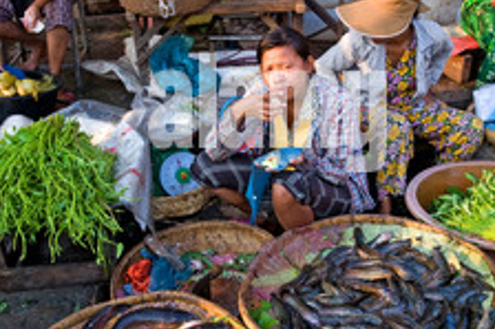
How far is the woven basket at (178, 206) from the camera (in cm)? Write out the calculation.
Endpoints: (151, 211), (211, 197)
Physical size ≈ 38.1 cm
Size in the image = √((211 − 151)² + (211 − 197)²) = 62 px
Focal length ≈ 570 px
Depth = focal length × physical size / size in the image = 570 × 38.1 / 62 = 350.3 cm
